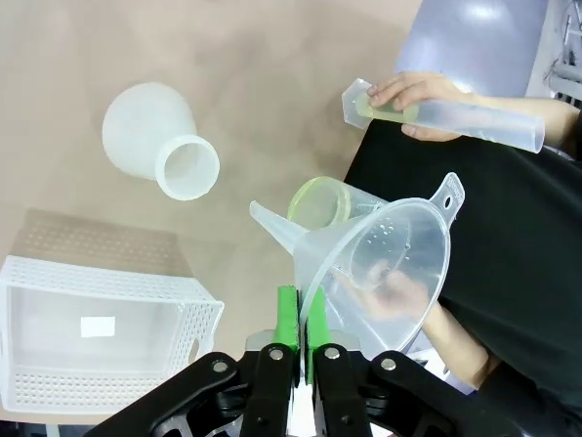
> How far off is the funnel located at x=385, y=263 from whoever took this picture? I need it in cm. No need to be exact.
18 centimetres
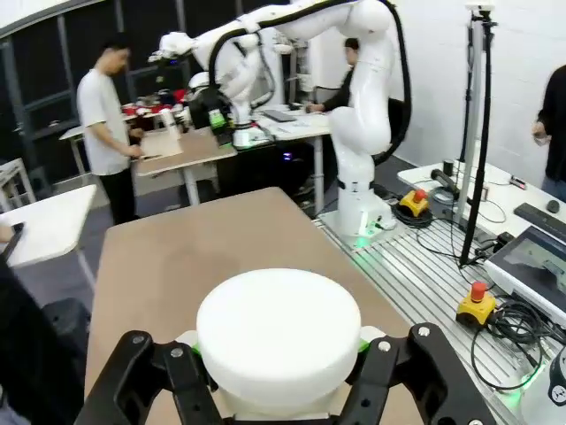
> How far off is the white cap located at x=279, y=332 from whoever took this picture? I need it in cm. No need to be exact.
10 centimetres
